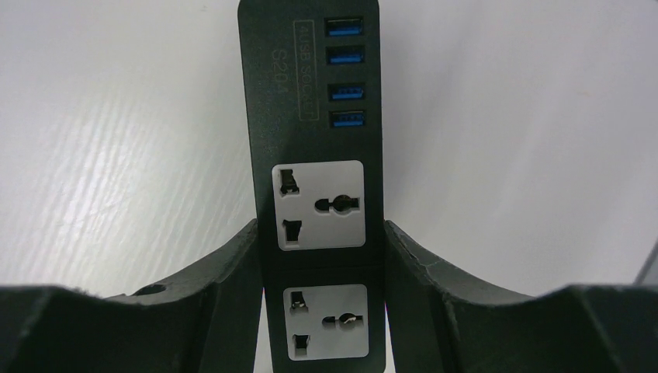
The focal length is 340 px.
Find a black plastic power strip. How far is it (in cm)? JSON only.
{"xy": [309, 39], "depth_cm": 11.2}
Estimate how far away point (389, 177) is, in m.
0.199
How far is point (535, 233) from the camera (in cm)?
22.0
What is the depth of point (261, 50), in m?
0.113
